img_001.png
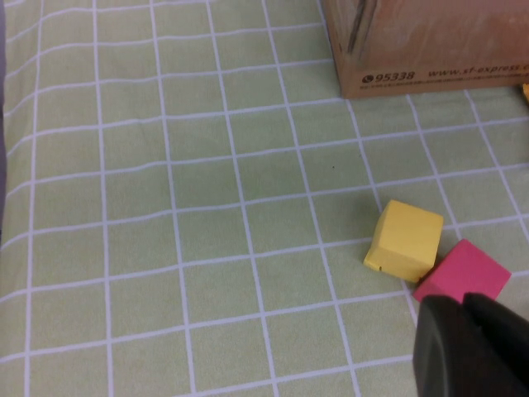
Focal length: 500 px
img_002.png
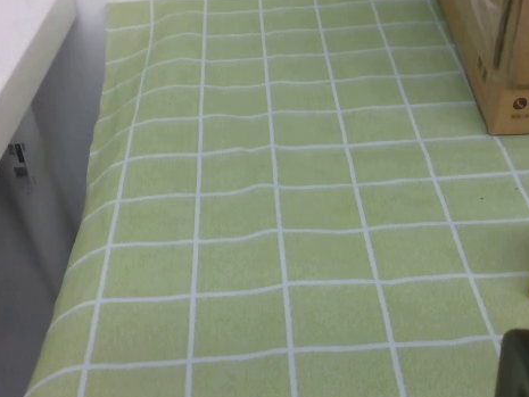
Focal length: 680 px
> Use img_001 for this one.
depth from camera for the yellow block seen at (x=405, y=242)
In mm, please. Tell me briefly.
It's about 319 millimeters away.
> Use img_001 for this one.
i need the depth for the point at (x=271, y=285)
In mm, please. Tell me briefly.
That's 343 millimeters.
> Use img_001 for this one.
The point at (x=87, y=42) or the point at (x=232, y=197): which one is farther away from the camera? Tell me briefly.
The point at (x=87, y=42), it's more distant.
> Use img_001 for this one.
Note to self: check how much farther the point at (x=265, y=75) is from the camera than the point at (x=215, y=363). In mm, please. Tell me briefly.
By about 106 millimeters.
